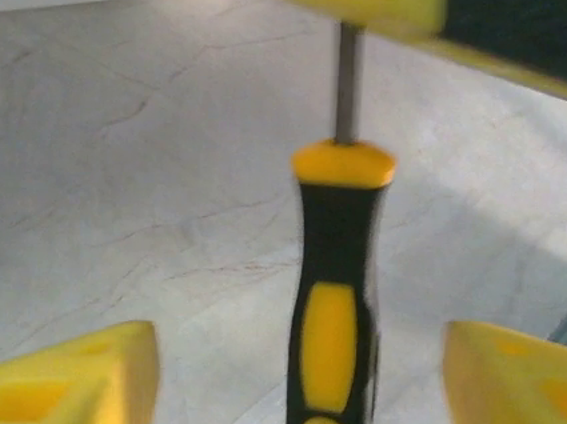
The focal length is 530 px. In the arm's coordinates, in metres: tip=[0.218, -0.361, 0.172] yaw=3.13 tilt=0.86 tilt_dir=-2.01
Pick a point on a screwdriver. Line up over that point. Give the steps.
Screwdriver: pixel (344, 174)
Going straight down, the gripper lands at: (301, 350)
Offset right in the picture ~ -0.002 m
Offset up in the picture ~ 0.027 m
Picture right, in the arm's axes = (cos(yaw), sin(yaw)) = (cos(3.13), sin(3.13)) = (-1.000, 0.012)
Picture up, in the arm's axes = (-sin(yaw), cos(yaw)) = (-0.012, -1.000)
Move = offset right * picture right + offset up * picture up = -0.002 * (-1.000, 0.012) + 0.027 * (-0.012, -1.000) = (0.002, -0.027) m
Target = tip + move = (0.218, -0.361) + (0.002, -0.027) = (0.220, -0.388) m
Distance to move = sqrt(0.002**2 + (-0.027)**2) = 0.027 m
Lined up already (within 0.02 m)? 0.027 >= 0.02, so no
